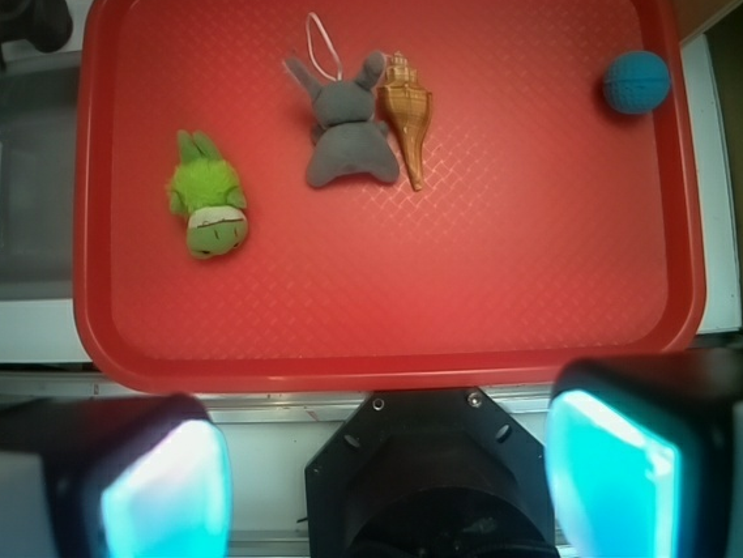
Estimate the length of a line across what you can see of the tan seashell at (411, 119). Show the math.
Actual size ≈ 2.8 cm
Edge pixels: (390, 128), (431, 111)
Apparent size = √((431 − 390)² + (128 − 111)²) = 44 px
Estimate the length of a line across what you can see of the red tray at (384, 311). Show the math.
Actual size ≈ 41.1 cm
Edge pixels: (77, 169), (692, 156)
Apparent size = √((692 − 77)² + (169 − 156)²) = 615 px
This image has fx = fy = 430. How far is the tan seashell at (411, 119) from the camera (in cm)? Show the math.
Distance = focal length × actual size / apparent size = 430 × 2.8 / 44 = 27.4 cm
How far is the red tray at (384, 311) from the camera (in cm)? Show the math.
Distance = focal length × actual size / apparent size = 430 × 41.1 / 615 = 28.7 cm
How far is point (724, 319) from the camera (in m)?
0.295
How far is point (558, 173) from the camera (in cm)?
29.2
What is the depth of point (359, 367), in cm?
27.0
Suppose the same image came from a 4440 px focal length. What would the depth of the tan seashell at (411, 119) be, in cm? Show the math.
Distance = focal length × actual size / apparent size = 4440 × 2.8 / 44 = 282.5 cm
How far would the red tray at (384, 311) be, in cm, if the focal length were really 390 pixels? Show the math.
Distance = focal length × actual size / apparent size = 390 × 41.1 / 615 = 26.1 cm
